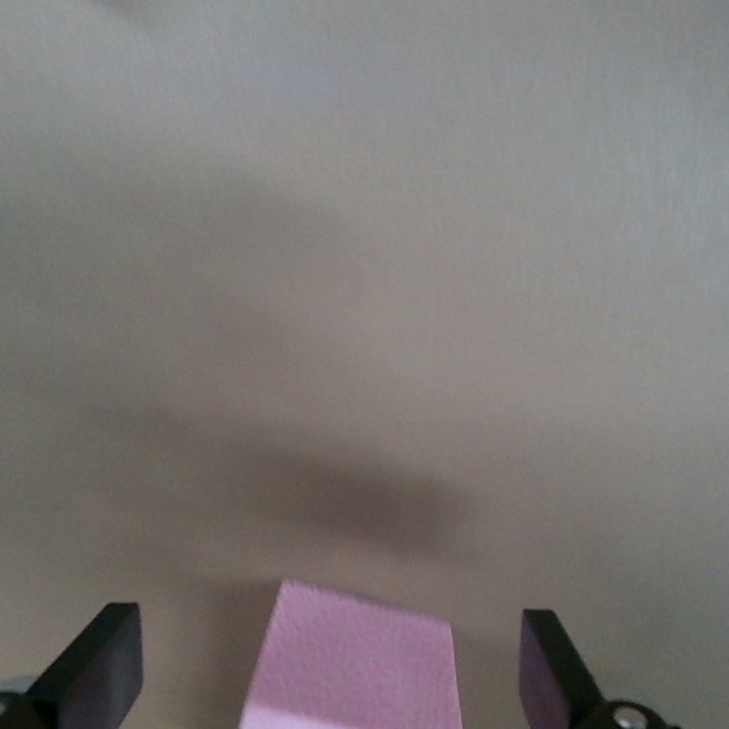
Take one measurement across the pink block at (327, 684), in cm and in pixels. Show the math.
Physical size ≈ 5.9 cm
Opposite edges: (250, 684), (456, 684)
Apparent size = 456 - 250 = 206 px
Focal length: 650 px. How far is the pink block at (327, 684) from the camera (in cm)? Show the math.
Depth = focal length · physical size / apparent size = 650 · 5.9 / 206 = 18.6 cm
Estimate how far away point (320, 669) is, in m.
0.183
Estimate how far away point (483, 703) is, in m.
0.230
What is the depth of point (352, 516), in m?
0.212
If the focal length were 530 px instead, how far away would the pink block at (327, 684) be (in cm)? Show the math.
Depth = focal length · physical size / apparent size = 530 · 5.9 / 206 = 15.2 cm
